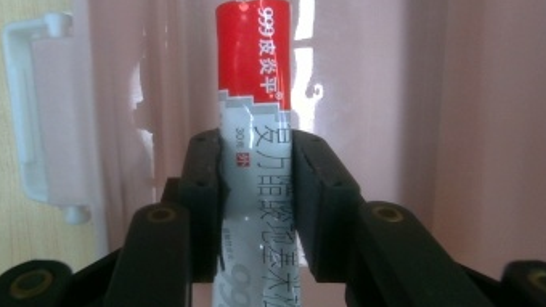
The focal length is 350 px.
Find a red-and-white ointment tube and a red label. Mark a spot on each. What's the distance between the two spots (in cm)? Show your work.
Red-and-white ointment tube: pixel (257, 299), depth ≈ 8.3 cm
Red label: pixel (252, 20), depth ≈ 7.6 cm
Offset in the image plane ≈ 6.4 cm
Depth offset = 8.3 - 7.6 = 0.7 cm
Straight-line distance = √(offset in the image plane² + depth offset²) = √(6.4² + 0.7²) = 6.4 cm
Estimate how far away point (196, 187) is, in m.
0.068
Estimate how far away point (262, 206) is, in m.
0.081
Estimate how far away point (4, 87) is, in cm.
18.8
